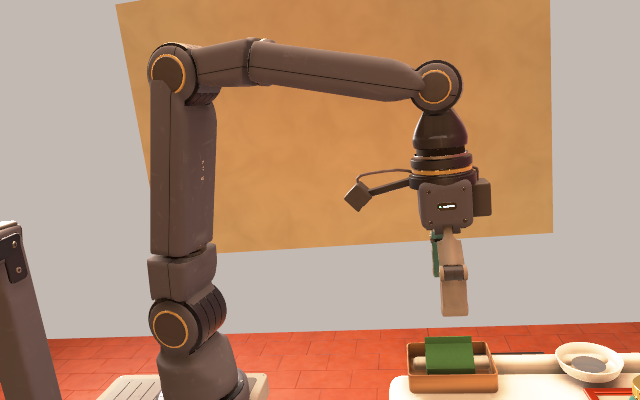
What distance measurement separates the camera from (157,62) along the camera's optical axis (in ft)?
1.75

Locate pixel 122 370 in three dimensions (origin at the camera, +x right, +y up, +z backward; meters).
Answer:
(-1.164, -1.005, -2.750)

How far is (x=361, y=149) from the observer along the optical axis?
14.467 ft

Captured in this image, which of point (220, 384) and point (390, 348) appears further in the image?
point (390, 348)

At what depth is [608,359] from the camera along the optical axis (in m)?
0.88

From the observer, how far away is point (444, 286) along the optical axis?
0.46 meters

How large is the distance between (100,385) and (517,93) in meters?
3.85

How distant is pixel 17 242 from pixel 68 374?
284.4 cm

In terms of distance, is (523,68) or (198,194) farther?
(523,68)

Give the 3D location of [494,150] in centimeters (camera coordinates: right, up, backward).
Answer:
(158.0, 44.8, -422.5)

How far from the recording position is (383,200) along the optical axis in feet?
14.71

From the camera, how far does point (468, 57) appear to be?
4.09 m

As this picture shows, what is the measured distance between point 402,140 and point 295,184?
3.649 ft

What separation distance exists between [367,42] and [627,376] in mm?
3771

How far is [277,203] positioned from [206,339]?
4.03 meters

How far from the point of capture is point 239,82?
1.689 ft

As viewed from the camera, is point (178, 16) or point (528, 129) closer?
point (528, 129)

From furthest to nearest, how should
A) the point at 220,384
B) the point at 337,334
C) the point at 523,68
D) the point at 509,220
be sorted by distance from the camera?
the point at 509,220
the point at 523,68
the point at 337,334
the point at 220,384

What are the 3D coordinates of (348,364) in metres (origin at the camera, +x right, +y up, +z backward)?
(0.155, -0.895, -2.540)

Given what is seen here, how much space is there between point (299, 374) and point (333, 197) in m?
2.28

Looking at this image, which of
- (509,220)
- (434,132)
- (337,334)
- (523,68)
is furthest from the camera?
(509,220)

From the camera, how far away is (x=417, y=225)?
4.48 m

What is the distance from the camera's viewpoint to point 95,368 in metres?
2.81
